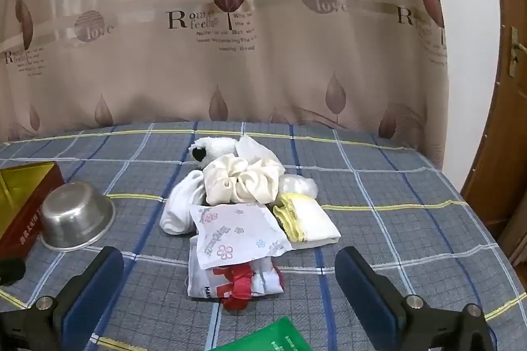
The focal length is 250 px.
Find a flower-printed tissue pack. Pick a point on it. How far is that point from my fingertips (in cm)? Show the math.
Where the fingertips would meet: at (231, 244), depth ~ 12.9 cm
Flower-printed tissue pack: at (236, 234), depth ~ 21.9 cm
Ahead = object depth - fingertip depth = 21.9 - 12.9 = 9.0 cm
Right of the fingertips ~ 0.5 cm
Down from the fingertips ~ 1.6 cm
Total distance = sqrt(ahead**2 + right**2 + down**2) = sqrt(9.0**2 + 0.5**2 + 1.6**2) = 9.2 cm
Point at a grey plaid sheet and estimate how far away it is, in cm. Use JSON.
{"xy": [384, 195], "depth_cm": 35.2}
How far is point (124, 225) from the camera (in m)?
0.309
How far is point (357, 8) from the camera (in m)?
0.391
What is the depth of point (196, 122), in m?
0.547
